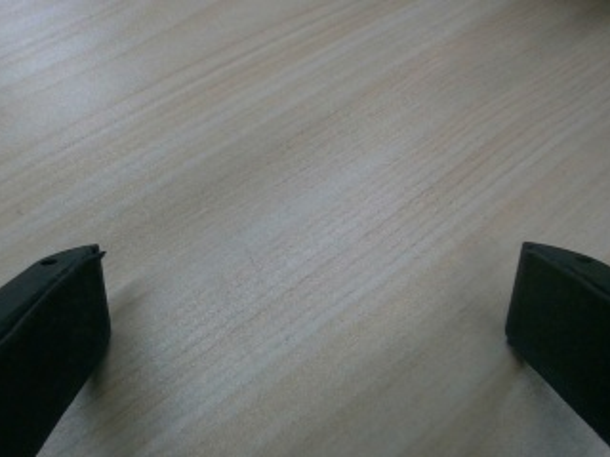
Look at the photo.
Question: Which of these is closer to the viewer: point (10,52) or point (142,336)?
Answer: Point (142,336)

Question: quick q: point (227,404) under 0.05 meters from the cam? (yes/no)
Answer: No

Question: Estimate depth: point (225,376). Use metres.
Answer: 0.101 meters

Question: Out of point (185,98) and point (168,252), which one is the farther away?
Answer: Point (185,98)

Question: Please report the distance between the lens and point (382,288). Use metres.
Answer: 0.116 meters

